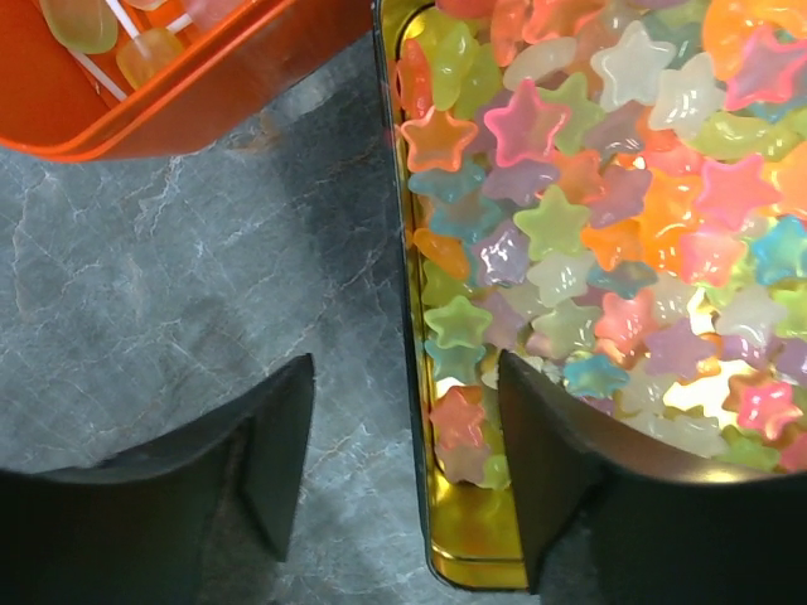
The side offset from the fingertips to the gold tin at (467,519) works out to 22 mm right.
